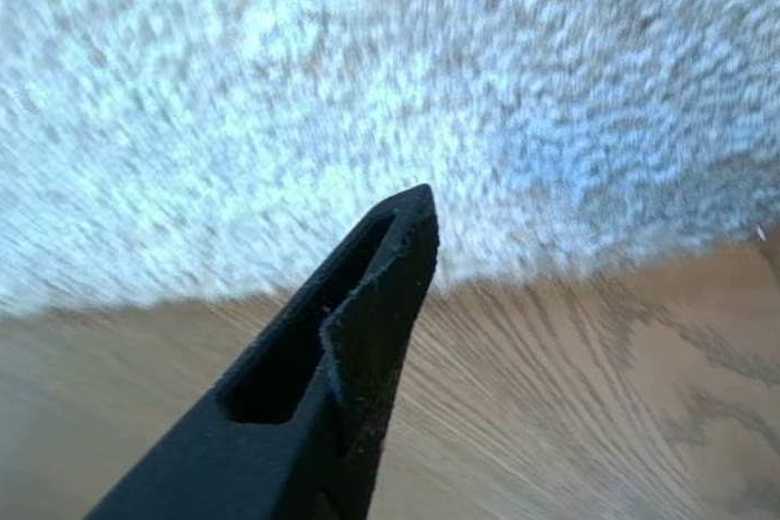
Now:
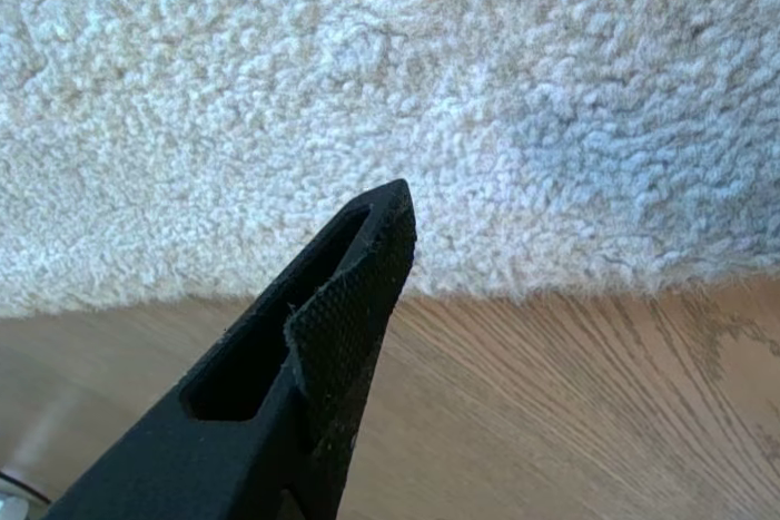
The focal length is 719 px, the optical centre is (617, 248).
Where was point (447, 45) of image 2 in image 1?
[389, 32]
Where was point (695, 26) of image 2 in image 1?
[645, 18]
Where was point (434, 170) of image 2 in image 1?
[364, 161]
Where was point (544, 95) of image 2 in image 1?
[488, 83]
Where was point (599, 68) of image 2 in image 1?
[546, 57]
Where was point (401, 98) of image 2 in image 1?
[333, 87]
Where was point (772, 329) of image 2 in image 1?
[683, 313]
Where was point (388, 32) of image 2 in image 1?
[326, 18]
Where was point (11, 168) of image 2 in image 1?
out of view
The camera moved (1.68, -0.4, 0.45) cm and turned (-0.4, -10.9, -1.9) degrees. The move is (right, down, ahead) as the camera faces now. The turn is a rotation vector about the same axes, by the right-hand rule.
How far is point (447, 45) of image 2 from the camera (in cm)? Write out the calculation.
Match in image 1: (389, 32)
Lens distortion: small
With the camera's turn undone = (389, 32) rotated by (0.4, 10.9, 1.9) degrees = (539, 30)
Shift in x = 539 - 447 = 92 px
Pixels from centre = 539 - 617 = -78 px
Depth = (focal length · move right - pixels from centre · move ahead) / shift = (719 · 1.68 - (-78) · 0.45) / 92 = (1207.92 - (-35.1)) / 92 = 1243.02 / 92 = 13.5 cm
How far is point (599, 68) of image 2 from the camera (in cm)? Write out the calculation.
Match in image 1: (546, 57)
Lens distortion: small
With the camera's turn undone = (546, 57) rotated by (0.4, 10.9, 1.9) degrees = (690, 52)
Shift in x = 690 - 599 = 91 px
Pixels from centre = 690 - 617 = 73 px
Depth = (focal length · move right - pixels from centre · move ahead) / shift = (719 · 1.68 - 73 · 0.45) / 91 = (1207.92 - 32.85) / 91 = 1175.07 / 91 = 12.9 cm
